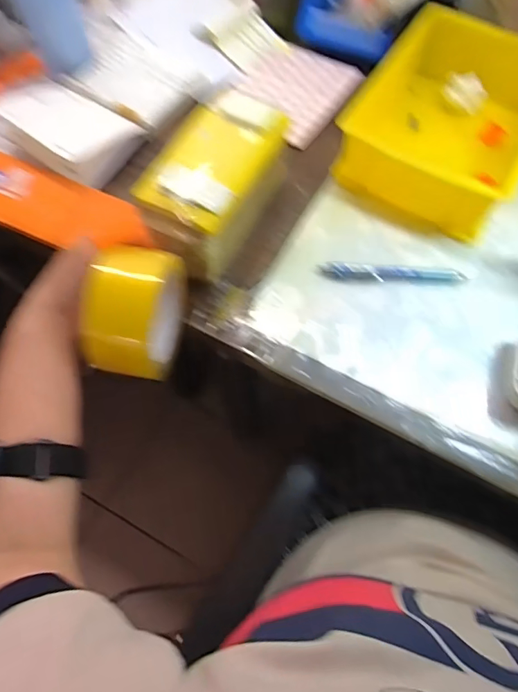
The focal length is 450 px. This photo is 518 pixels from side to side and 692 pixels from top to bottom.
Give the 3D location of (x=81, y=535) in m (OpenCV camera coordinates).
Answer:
(-0.381, 0.406, 0.967)

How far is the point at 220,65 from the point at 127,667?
63.2 cm

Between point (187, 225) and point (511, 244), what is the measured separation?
344mm

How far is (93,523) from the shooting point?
984 millimetres

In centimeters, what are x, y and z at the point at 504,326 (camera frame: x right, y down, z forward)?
(23.7, -1.9, 43.5)

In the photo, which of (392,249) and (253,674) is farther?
(392,249)

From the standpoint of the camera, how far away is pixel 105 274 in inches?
13.11

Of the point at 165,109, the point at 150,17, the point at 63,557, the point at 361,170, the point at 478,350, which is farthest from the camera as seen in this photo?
the point at 150,17

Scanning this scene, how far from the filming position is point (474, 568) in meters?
0.361

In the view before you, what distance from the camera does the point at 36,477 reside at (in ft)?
1.003

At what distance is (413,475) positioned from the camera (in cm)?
47.9

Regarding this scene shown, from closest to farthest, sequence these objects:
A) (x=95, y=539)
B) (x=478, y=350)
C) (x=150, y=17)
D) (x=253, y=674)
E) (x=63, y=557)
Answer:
(x=253, y=674) < (x=63, y=557) < (x=478, y=350) < (x=150, y=17) < (x=95, y=539)

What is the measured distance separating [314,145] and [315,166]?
0.119 ft

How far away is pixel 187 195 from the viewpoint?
383 mm

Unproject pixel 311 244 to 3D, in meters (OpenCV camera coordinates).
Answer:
(0.055, -0.106, 0.470)

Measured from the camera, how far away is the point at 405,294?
1.450 feet

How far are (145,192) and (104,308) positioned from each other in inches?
4.67

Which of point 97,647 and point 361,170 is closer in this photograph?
point 97,647

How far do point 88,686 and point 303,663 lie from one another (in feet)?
0.317

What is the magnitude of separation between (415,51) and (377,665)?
61.0cm

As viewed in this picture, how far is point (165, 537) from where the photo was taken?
39.38 inches

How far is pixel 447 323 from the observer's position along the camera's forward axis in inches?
17.19

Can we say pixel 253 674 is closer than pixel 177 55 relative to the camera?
Yes
